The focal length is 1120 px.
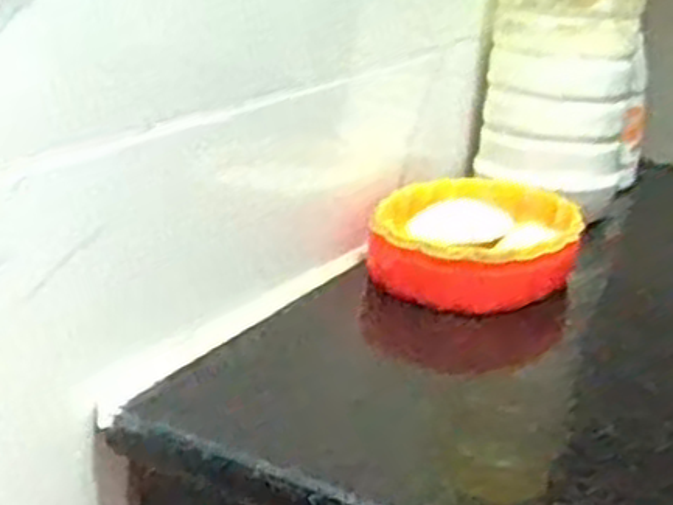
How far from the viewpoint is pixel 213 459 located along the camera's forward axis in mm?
369

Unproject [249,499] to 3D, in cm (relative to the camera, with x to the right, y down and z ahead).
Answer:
(-2.9, 8.2, 36.9)

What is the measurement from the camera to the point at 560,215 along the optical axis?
0.574 meters

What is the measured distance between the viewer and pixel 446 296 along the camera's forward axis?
497 mm

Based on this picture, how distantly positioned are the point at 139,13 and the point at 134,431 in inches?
18.25

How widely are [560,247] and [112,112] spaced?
0.411m

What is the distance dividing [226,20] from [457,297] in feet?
1.103

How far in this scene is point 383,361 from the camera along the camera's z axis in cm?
54.3

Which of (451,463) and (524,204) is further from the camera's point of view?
(451,463)

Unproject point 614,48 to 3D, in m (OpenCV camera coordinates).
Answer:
(0.147, -0.108, 0.609)

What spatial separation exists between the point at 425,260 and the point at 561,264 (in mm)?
72

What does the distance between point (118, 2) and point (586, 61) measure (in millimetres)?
334

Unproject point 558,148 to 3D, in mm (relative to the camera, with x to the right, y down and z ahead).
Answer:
(126, -59, 651)

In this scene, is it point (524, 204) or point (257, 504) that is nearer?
point (257, 504)

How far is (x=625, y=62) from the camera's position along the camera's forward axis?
0.613m

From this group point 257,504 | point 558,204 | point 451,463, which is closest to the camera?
point 257,504

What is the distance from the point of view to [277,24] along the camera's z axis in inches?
29.17

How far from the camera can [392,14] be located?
68.4 cm

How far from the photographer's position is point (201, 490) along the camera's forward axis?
0.384 metres

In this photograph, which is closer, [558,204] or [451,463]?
[558,204]

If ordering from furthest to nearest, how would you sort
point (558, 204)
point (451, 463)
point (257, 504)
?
point (451, 463) → point (558, 204) → point (257, 504)

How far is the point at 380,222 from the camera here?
0.515 metres
